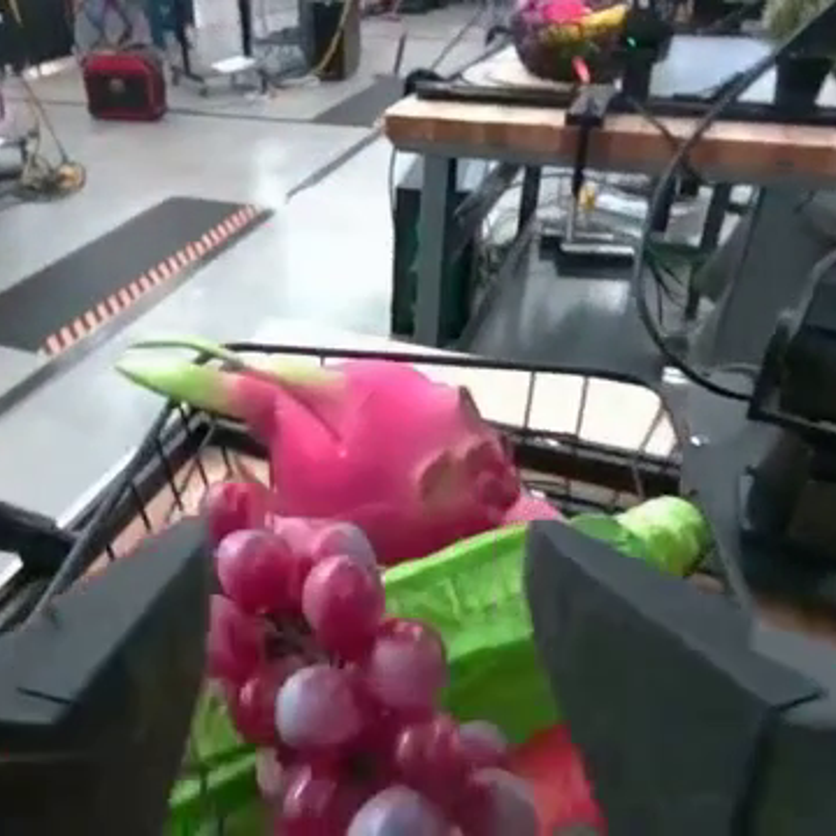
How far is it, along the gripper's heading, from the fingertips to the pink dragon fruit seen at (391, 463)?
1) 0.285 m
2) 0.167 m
2
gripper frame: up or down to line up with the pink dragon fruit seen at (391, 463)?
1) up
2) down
2
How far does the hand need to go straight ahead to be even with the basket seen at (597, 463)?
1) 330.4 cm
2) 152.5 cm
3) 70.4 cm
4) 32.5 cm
4
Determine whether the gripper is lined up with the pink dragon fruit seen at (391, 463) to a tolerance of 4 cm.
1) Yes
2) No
2
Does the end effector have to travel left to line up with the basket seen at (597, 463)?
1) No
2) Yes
1
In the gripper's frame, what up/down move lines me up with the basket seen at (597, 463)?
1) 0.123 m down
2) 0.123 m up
1
